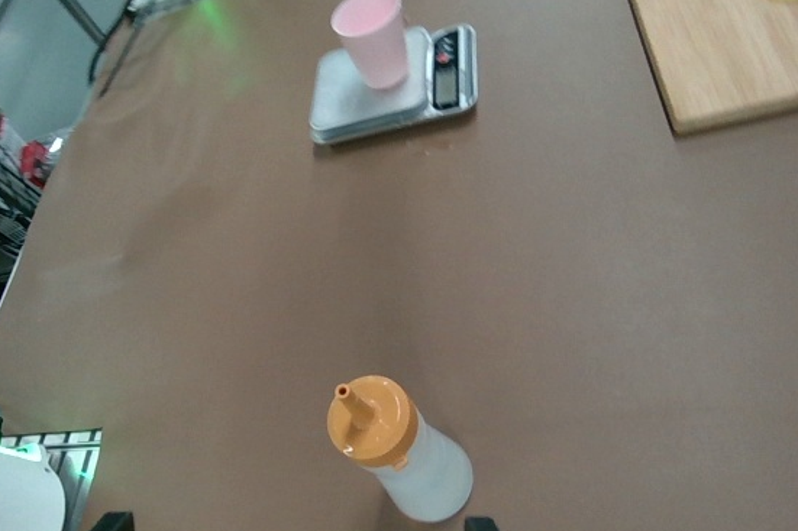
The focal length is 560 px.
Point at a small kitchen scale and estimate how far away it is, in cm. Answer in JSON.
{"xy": [439, 88], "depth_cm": 64.7}
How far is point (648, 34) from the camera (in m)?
0.57
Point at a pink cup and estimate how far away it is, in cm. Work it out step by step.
Pixel: (381, 54)
Opposite edges: (349, 53), (403, 22)
Size in the image = √((403 - 349)² + (53 - 22)²) = 62 px
True size ≈ 6.5 cm
Distance = focal length × true size / size in the image = 560 × 6.5 / 62 = 58.7 cm
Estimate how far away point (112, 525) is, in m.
0.14
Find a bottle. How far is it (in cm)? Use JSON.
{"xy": [377, 428], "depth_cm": 32.1}
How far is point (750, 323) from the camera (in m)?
0.42
